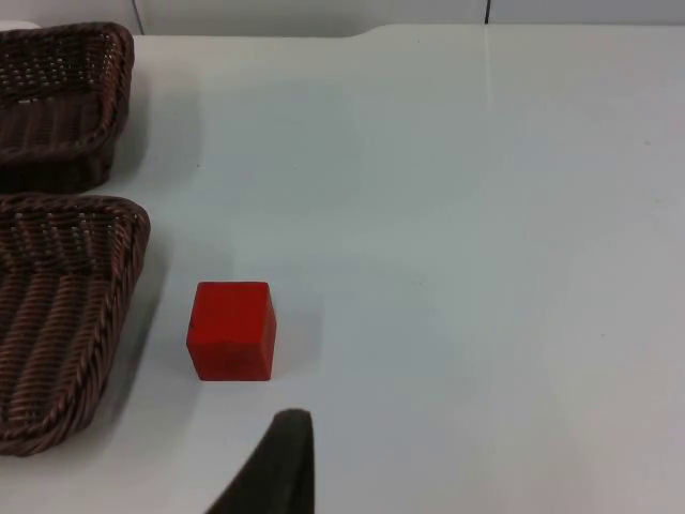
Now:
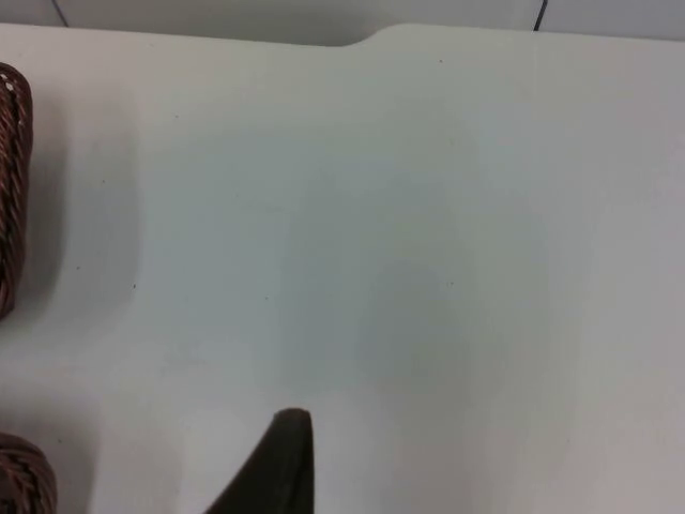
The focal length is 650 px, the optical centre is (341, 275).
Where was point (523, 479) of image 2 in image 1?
[492, 258]
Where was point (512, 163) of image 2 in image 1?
[473, 91]
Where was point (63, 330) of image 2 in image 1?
[146, 190]
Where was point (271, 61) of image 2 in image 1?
[297, 47]
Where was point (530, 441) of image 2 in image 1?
[496, 237]
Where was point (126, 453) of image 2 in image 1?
[192, 255]
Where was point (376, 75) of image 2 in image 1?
[372, 51]
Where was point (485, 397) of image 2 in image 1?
[461, 215]
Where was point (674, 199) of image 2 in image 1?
[594, 104]
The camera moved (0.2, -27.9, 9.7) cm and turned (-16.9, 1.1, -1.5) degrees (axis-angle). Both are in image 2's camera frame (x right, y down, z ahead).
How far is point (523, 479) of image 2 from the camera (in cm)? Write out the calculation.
Match in image 1: (492, 258)
Lens distortion: small
With the camera's turn undone = (492, 258) rotated by (16.9, -1.1, 1.5) degrees = (489, 63)
Shift in y = 63 - 479 = -416 px
Pixels from centre = 63 - 275 = -212 px
Depth = (focal length * move down - pixels from centre * move ahead) / shift = (650 * (-27.9) - (-212) * 9.7) / (-416) = (-18135 - (-2056.4)) / (-416) = -16078.6 / (-416) = 38.7 cm
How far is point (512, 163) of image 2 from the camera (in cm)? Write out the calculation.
Match in image 1: (473, 91)
Lens distortion: small
With the camera's turn undone = (473, 91) rotated by (16.9, -1.1, 1.5) degrees = (486, -137)
Shift in y = -137 - 163 = -300 px
Pixels from centre = -137 - 275 = -412 px
Depth = (focal length * move down - pixels from centre * move ahead) / shift = (650 * (-27.9) - (-412) * 9.7) / (-300) = (-18135 - (-3996.4)) / (-300) = -14138.6 / (-300) = 47.1 cm
